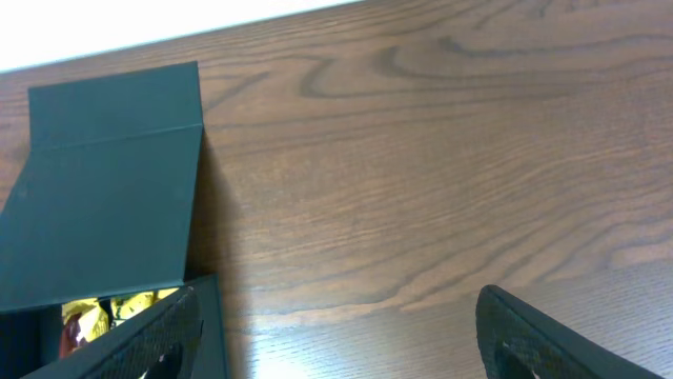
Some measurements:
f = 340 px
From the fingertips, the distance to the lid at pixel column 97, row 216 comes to 328 mm.
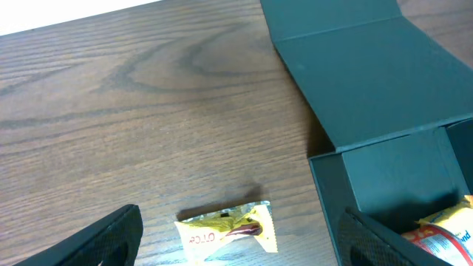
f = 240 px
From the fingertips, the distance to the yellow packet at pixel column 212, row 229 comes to 173 mm.
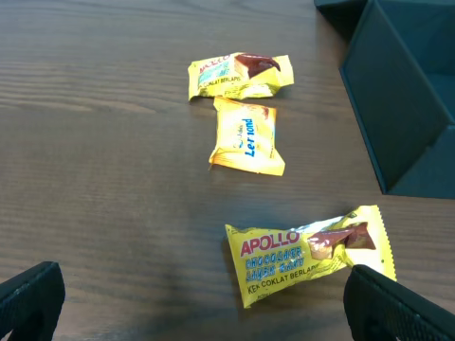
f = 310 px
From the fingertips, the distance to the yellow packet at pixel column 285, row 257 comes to 106 mm.
